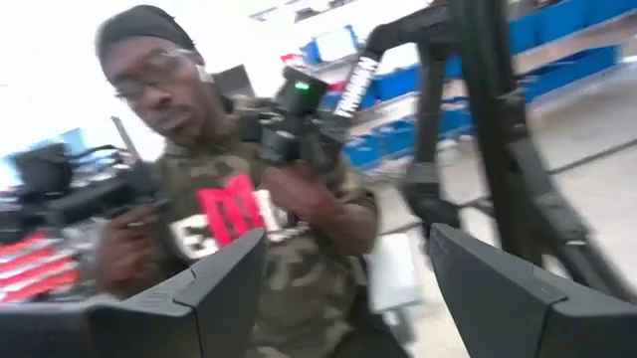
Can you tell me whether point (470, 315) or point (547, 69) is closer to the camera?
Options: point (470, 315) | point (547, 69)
point (470, 315)
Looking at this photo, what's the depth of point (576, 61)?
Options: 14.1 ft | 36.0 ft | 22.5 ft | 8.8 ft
8.8 ft
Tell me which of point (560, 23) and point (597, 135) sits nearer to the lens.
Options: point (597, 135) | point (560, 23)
point (597, 135)
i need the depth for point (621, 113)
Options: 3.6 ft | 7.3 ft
7.3 ft
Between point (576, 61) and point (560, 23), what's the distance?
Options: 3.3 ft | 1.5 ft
1.5 ft
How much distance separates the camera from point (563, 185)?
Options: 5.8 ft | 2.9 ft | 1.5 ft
5.8 ft
